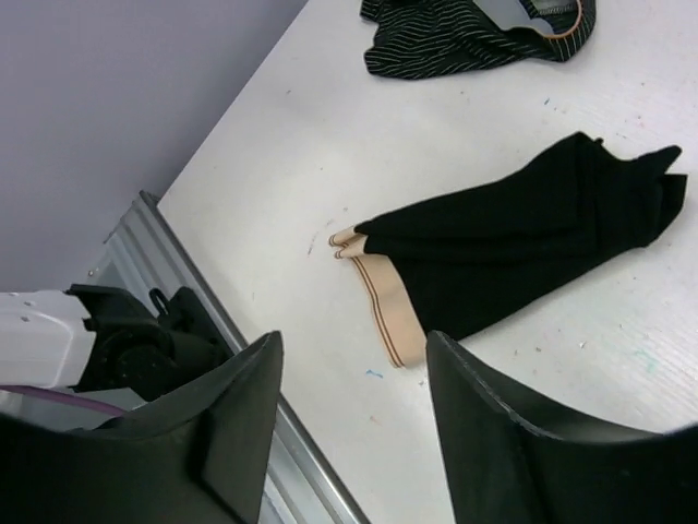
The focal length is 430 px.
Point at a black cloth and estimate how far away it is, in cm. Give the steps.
Pixel: (476, 251)
Endpoints: (511, 175), (558, 287)
Size in pixels = √((558 − 511)² + (287 − 175)²) = 121 px
True size ≈ 9.6 cm
Distance from the camera = focal length × true size ÷ size in pixels = 430 × 9.6 ÷ 121 = 34.1 cm
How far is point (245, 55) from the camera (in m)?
0.573
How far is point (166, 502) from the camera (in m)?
0.061
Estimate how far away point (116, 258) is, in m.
0.587
